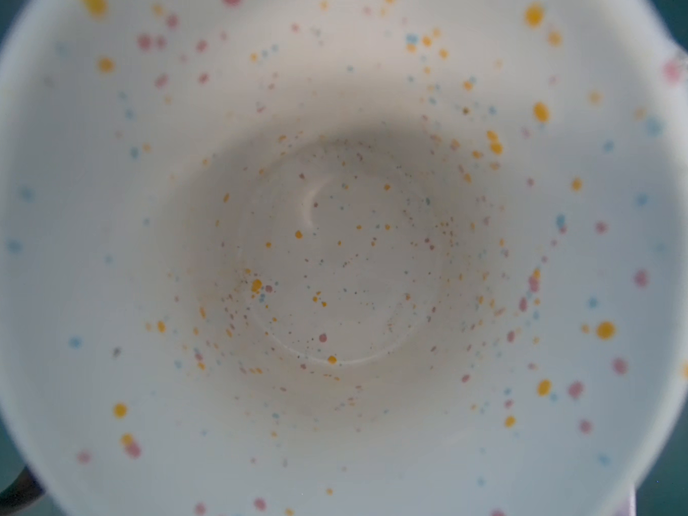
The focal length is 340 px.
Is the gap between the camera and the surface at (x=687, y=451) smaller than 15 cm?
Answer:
No
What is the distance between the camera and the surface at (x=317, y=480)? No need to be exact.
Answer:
7 cm
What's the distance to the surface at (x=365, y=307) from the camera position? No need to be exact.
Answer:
13 cm
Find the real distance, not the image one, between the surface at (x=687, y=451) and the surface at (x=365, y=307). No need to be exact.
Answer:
22 cm
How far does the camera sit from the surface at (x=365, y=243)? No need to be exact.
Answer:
13 cm
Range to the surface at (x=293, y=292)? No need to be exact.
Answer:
13 cm
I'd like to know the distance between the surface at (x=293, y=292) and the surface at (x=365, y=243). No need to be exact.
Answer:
3 cm
